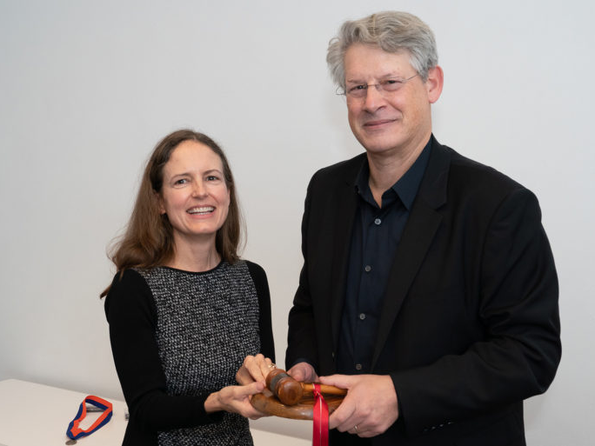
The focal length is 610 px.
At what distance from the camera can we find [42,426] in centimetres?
291

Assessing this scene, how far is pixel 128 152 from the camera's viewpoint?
3325 millimetres

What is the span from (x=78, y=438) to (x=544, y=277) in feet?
7.28

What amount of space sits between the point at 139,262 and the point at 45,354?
2306mm

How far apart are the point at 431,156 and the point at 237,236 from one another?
0.74 meters

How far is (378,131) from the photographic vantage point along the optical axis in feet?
5.06

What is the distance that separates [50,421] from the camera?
2.98m

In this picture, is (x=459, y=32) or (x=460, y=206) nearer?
(x=460, y=206)

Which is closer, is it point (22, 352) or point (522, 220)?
point (522, 220)

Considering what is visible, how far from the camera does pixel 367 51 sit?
1522 millimetres

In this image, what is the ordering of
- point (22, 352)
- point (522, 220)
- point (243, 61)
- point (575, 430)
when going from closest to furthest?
point (522, 220) → point (575, 430) → point (243, 61) → point (22, 352)

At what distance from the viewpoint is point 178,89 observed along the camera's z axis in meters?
3.13

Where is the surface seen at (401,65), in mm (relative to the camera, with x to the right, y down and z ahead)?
(259, -392, 1512)

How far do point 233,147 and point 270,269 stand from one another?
0.63m

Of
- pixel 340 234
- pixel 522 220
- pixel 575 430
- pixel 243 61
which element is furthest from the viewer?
pixel 243 61

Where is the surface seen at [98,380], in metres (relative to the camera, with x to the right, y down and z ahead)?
(-1.16, 0.92, 3.53)

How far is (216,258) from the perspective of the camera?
196 cm

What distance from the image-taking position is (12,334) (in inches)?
152

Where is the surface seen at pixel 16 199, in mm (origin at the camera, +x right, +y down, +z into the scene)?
(-1742, -145, 3734)

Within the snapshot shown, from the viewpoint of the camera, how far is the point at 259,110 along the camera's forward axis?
9.54 feet

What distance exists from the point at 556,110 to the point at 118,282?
167 centimetres

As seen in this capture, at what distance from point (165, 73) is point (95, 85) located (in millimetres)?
501
